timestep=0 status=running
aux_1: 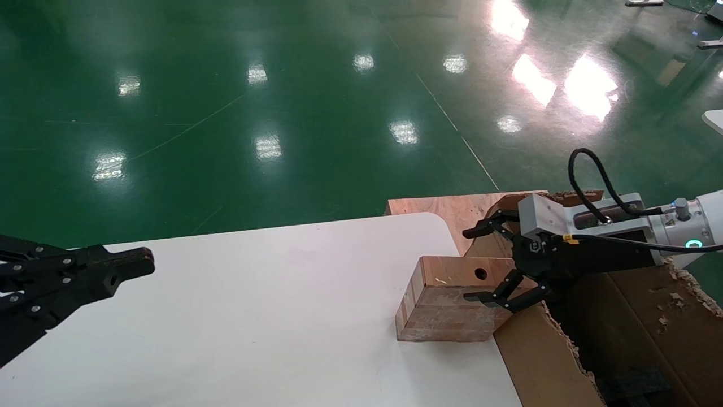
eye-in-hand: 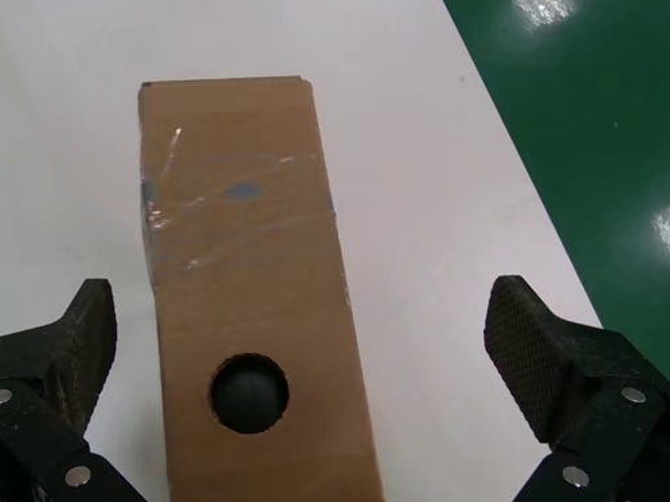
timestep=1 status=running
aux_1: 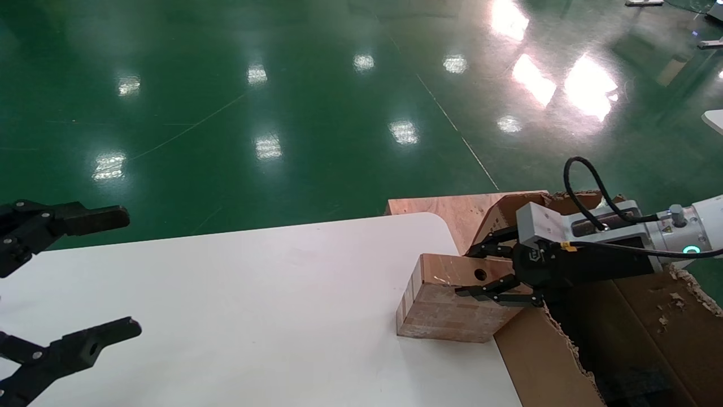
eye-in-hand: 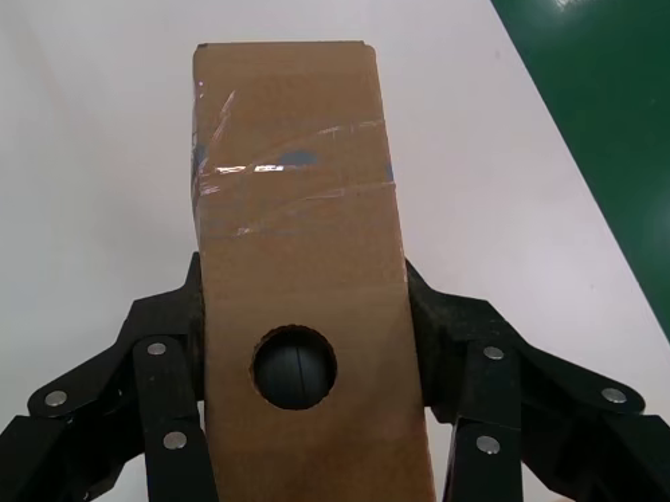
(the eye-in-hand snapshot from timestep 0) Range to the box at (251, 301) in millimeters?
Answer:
144 mm.
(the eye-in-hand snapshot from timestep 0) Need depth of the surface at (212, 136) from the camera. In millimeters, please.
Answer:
155 mm.
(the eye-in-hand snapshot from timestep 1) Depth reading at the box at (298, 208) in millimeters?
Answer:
143 mm.
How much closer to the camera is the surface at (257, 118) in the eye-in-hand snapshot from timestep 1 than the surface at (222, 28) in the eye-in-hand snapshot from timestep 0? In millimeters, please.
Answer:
260 mm.
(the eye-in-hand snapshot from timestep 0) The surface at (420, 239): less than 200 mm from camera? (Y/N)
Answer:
N.
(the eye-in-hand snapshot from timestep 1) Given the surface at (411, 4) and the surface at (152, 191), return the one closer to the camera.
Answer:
The surface at (152, 191).
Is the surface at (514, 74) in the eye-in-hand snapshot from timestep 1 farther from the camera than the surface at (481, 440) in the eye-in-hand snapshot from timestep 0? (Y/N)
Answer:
Y.
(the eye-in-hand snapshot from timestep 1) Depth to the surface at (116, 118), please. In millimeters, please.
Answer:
364 mm.
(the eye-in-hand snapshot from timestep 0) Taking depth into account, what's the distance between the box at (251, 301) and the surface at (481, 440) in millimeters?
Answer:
256 mm.
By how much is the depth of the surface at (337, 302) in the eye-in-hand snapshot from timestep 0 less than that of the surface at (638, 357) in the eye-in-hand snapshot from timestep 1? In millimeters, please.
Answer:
218 mm.
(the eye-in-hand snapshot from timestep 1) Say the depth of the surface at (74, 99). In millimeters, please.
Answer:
364 mm.
